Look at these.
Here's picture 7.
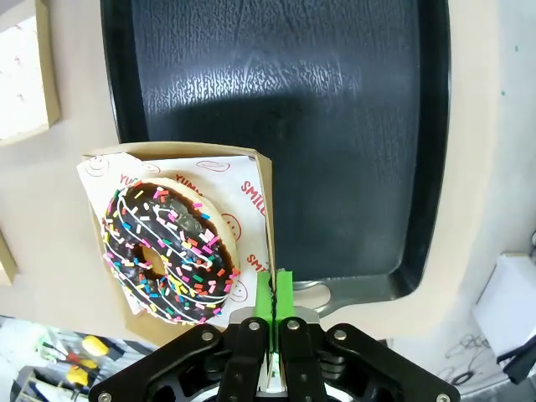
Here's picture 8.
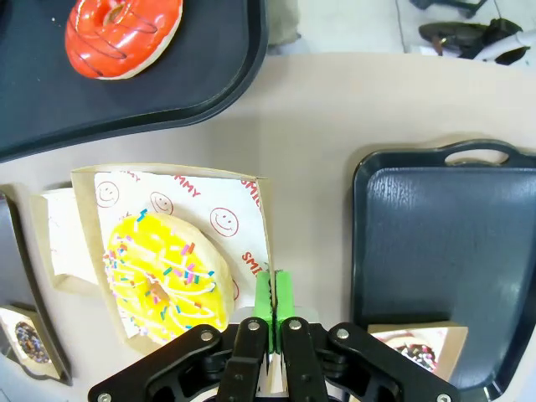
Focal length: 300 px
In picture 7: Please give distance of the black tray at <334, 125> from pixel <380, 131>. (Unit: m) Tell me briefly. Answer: ~0.043 meters
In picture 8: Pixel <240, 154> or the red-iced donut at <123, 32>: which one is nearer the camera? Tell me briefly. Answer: The red-iced donut at <123, 32>, by the look of it.
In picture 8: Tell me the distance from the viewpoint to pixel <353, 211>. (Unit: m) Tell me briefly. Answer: About 0.278 meters from the camera.
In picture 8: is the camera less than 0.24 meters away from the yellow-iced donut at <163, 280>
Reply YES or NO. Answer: YES.
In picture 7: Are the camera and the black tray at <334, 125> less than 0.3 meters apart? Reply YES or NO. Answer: YES.
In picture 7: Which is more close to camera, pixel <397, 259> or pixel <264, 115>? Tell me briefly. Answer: Going with pixel <264, 115>.
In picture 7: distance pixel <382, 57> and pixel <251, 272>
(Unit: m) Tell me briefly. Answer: Approximately 0.201 meters.
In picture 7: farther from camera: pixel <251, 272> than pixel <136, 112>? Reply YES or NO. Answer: NO.
